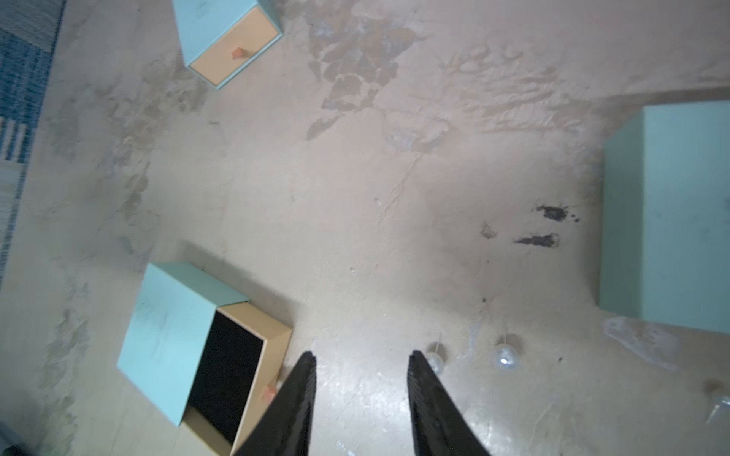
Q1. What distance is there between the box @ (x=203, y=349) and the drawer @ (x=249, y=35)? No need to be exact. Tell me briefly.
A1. It's about 0.27 meters.

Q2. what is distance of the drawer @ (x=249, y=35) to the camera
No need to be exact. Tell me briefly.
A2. Looks like 0.25 meters.

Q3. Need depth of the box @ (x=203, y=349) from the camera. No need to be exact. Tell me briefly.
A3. 0.20 meters.

